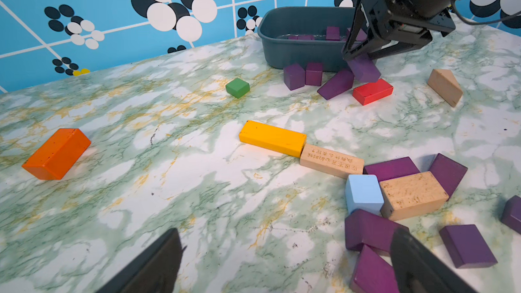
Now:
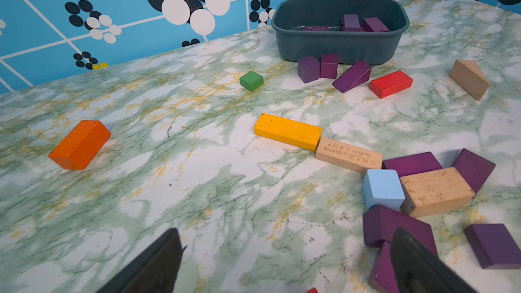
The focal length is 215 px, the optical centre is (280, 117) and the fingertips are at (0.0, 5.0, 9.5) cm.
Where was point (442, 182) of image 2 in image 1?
[419, 186]
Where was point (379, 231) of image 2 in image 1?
[360, 235]
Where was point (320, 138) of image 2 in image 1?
[304, 145]
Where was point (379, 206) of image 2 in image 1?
[360, 211]
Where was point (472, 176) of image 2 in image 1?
[446, 180]
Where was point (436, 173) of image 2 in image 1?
[413, 177]
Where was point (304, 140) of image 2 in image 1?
[288, 147]
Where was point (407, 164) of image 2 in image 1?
[387, 169]
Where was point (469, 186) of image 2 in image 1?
[443, 189]
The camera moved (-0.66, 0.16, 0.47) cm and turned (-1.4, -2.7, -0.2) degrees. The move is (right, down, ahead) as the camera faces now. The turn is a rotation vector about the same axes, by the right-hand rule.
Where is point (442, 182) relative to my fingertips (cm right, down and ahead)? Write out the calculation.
In image 1: (419, 186)
Lens distortion: small
Corrected for the turn = (419, 186) rotated by (1.4, 2.7, 0.2) degrees = (432, 183)
Disparity in x = 432 - 442 = -10 px
Pixels from centre = 432 - 280 = 152 px
Depth = (focal length × move right - pixels from centre × move ahead) / disparity = (215 × (-0.66) - 152 × 0.47) / (-10) = (-141.9 - 71.44) / (-10) = -213.34 / (-10) = 21.3 cm
Right of the camera ≈ 16.0 cm
Down from the camera ≈ 6.1 cm
Offset = (right, down, depth) - fingertips = (16.0, 6.1, 21.3) - (0.0, 5.0, 9.5) = (16.0, 1.1, 11.8) cm
Is that point where the fingertips would close? no
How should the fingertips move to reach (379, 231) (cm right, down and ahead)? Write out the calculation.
In image 1: (360, 235)
Lens distortion: small
Corrected for the turn = (360, 235) rotated by (1.4, 2.7, 0.2) degrees = (370, 231)
Disparity in x = 370 - 379 = -9 px, too small to triangulate
Depth ≈ 19.5 cm
Right of the camera ≈ 8.9 cm
Down from the camera ≈ 9.7 cm
Offset = (right, down, depth) - fingertips = (8.9, 9.7, 19.5) - (0.0, 5.0, 9.5) = (8.9, 4.7, 10.0) cm
Is that point where the fingertips would close? no
